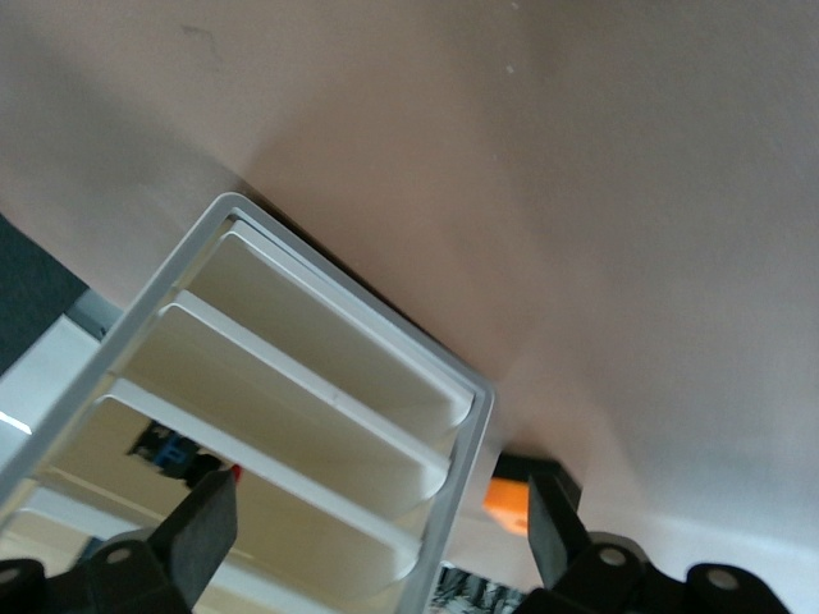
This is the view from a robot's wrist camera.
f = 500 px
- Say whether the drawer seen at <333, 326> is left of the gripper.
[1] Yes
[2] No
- [1] Yes
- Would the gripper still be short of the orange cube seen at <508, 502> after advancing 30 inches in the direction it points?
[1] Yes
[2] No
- [2] No
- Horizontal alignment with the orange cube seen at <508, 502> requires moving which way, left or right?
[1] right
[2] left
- [1] right
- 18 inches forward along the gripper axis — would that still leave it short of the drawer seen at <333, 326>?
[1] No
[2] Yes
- [1] No
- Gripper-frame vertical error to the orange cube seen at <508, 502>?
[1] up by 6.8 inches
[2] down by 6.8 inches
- [2] down by 6.8 inches
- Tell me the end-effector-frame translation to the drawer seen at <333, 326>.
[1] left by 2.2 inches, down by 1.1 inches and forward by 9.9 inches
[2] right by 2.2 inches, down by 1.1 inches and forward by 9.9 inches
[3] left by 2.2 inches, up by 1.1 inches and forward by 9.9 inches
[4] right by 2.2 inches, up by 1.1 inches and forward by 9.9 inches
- [3] left by 2.2 inches, up by 1.1 inches and forward by 9.9 inches
